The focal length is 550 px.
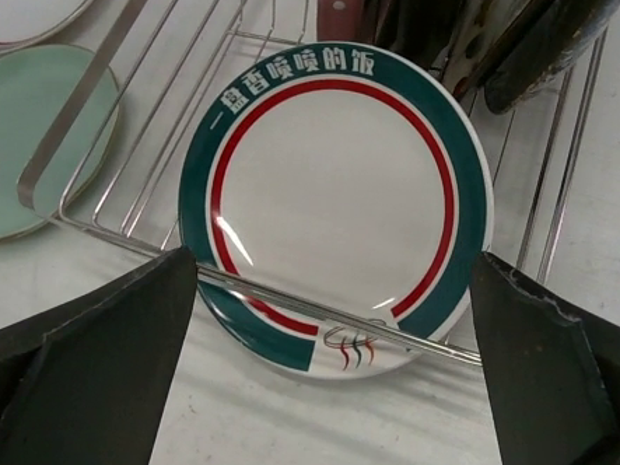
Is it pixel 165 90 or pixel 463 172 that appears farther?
pixel 165 90

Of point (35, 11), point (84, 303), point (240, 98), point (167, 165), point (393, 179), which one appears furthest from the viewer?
point (35, 11)

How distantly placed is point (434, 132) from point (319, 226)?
94mm

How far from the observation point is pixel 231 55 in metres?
0.488

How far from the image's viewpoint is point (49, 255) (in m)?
0.457

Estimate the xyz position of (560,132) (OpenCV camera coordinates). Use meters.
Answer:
(0.182, -0.073, 0.381)

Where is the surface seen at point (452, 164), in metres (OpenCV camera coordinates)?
(0.081, -0.039, 0.305)

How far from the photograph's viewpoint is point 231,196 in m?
0.365

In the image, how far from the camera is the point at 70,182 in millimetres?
431

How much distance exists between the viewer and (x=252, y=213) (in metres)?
0.363

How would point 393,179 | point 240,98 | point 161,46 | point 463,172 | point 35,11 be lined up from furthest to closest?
1. point 35,11
2. point 161,46
3. point 240,98
4. point 393,179
5. point 463,172

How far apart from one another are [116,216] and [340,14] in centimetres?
24.6

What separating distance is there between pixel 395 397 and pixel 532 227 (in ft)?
0.473

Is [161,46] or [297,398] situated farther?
[161,46]

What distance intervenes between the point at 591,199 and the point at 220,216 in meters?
0.250

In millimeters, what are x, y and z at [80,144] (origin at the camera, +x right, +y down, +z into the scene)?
(-195, -75, 480)

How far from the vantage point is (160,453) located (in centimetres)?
37.4

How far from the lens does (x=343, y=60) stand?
1.045ft

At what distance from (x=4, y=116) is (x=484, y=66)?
44.7 centimetres

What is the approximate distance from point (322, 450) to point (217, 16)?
387mm

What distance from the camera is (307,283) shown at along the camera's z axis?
1.163 ft

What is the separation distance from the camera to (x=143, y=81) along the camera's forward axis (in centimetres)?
50.3

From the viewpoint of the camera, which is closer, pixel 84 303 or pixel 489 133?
pixel 84 303
